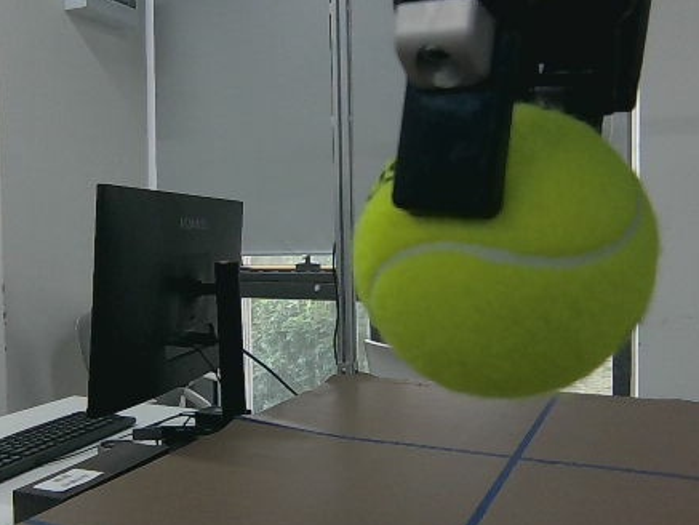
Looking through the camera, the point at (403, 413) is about 1121mm away.
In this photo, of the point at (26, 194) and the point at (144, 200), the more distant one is the point at (26, 194).
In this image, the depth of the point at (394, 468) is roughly 876mm.
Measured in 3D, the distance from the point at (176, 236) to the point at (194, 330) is 171mm.
